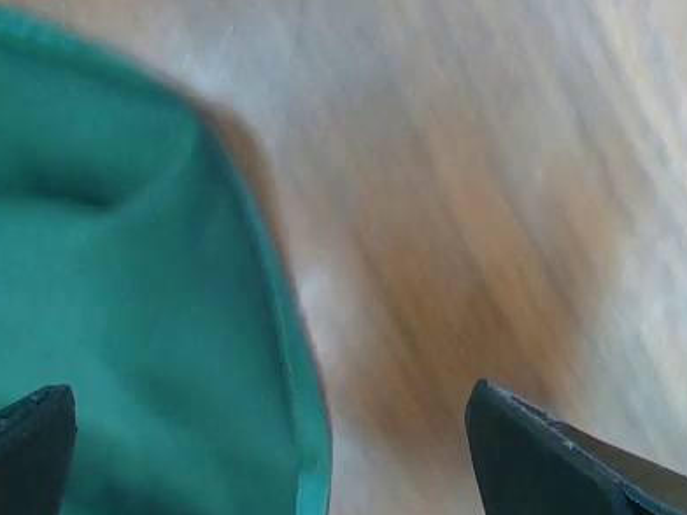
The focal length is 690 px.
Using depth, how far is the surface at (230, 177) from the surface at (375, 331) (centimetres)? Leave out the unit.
5.0

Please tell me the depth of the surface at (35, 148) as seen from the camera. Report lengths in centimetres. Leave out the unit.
16.4

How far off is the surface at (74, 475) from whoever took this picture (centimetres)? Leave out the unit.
17.4

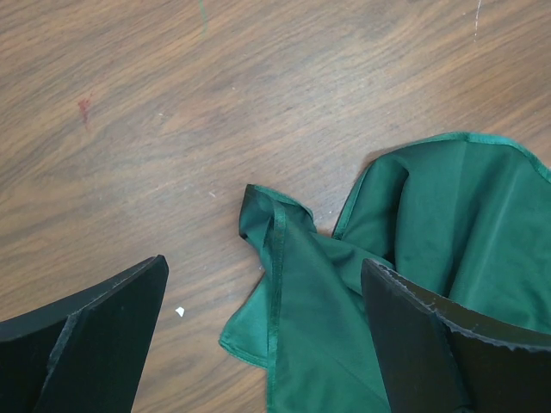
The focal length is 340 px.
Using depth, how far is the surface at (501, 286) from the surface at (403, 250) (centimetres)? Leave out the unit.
12.2

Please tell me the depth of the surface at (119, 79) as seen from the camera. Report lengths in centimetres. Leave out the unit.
27.4

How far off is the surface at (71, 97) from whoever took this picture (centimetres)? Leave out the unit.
27.3

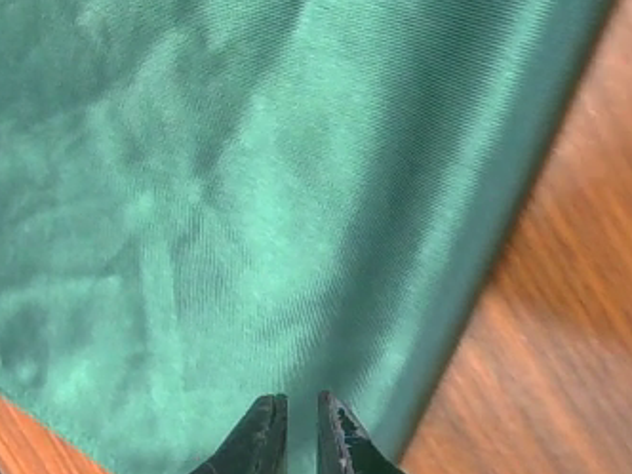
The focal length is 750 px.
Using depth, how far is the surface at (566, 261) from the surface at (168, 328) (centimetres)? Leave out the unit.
12.2

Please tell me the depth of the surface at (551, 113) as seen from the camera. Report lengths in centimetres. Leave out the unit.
15.4

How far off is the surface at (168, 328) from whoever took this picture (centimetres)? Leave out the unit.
22.9

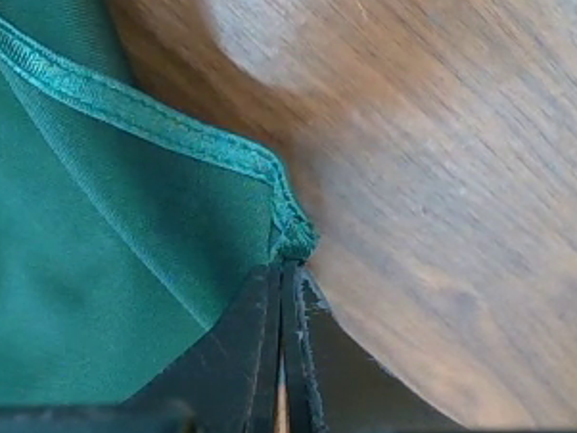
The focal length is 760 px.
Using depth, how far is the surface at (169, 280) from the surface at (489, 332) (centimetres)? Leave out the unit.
8.6

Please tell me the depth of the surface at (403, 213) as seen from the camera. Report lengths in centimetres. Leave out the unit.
18.7

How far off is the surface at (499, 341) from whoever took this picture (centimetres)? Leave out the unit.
20.5

